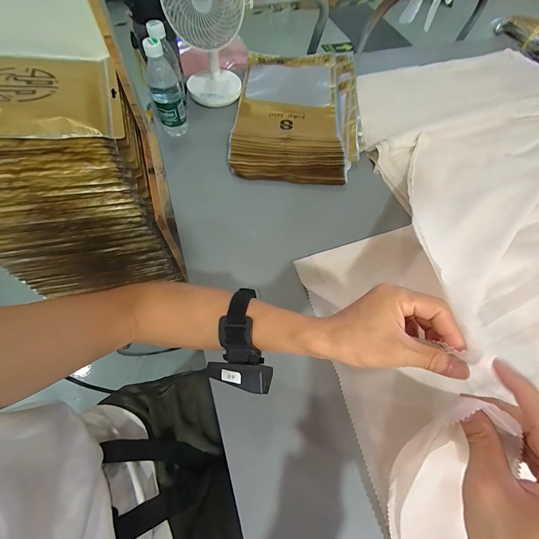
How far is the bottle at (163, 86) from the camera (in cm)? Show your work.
Opposite edges: (149, 37), (175, 137)
True span ≈ 21.6 cm
Apparent span = √((175 - 149)² + (137 - 37)²) = 103 px
Focal length ≈ 280 px
Depth = focal length · true span / apparent span = 280 · 21.6 / 103 = 58.7 cm
